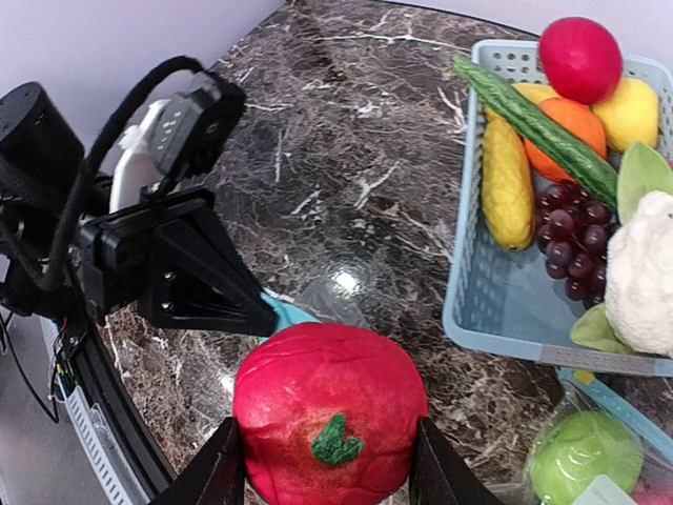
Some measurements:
Prompt: What's the distance to the point at [251, 44] from the camera position?
Response: 60.4 centimetres

Prompt: Distance of the point at [242, 490] from the lens?
Response: 9.0 centimetres

Prompt: Camera distance of the point at [179, 444]?
Response: 32.7 centimetres

